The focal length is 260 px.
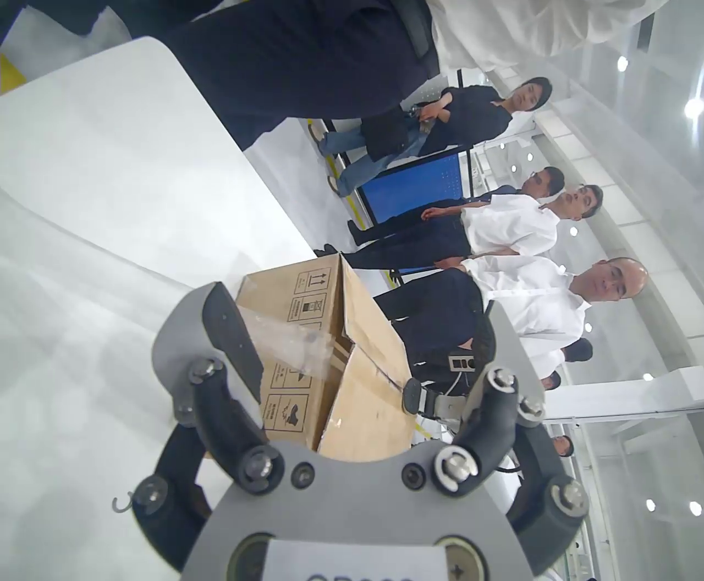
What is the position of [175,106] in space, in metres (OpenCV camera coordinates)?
(-0.239, -0.242, 0.326)

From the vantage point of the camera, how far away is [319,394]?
0.25 m

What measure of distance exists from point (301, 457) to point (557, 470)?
0.07 m

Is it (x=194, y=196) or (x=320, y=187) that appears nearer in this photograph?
(x=194, y=196)

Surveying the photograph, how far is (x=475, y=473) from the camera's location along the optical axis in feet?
0.19

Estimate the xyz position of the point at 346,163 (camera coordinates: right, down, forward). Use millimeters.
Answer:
(-98, -1173, 2397)

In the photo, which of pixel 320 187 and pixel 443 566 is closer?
pixel 443 566

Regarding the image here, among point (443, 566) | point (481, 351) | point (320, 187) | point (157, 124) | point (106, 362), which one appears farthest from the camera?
point (320, 187)

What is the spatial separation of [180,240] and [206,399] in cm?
31.1

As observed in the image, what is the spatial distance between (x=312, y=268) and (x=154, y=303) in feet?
0.59

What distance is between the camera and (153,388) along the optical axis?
0.26 metres

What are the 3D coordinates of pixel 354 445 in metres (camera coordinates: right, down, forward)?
(-0.003, 0.165, 0.278)

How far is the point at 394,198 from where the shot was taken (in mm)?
2631

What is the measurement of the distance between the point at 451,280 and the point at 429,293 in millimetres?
118

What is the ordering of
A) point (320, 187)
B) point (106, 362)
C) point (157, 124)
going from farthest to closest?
point (320, 187)
point (157, 124)
point (106, 362)

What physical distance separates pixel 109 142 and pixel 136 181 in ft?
0.14

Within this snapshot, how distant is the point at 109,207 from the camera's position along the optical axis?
247 millimetres

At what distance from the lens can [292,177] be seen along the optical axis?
1.72 metres

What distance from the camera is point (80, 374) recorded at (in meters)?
0.21

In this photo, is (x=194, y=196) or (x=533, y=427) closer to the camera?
(x=533, y=427)

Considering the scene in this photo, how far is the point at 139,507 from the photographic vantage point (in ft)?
0.19

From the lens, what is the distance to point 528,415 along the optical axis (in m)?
0.07

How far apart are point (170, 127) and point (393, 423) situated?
0.51m
